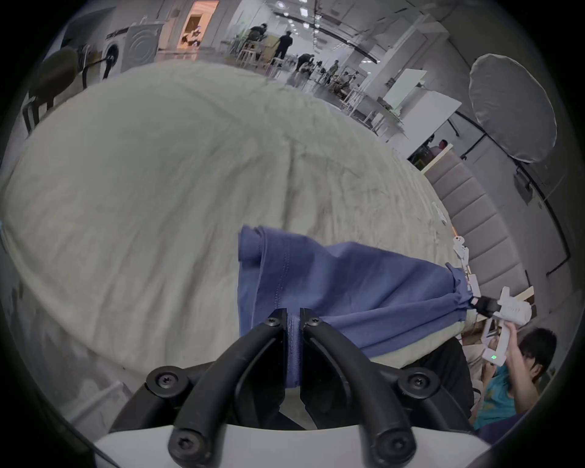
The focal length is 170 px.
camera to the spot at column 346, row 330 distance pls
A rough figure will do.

0.14m, roughly.

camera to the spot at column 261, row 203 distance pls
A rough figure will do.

0.19m, roughly.

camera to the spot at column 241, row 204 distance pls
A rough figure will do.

0.18m, roughly.

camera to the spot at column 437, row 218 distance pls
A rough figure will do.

0.63m, roughly.

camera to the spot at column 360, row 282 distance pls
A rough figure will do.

0.17m, roughly.

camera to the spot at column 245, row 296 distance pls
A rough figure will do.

0.13m, roughly.

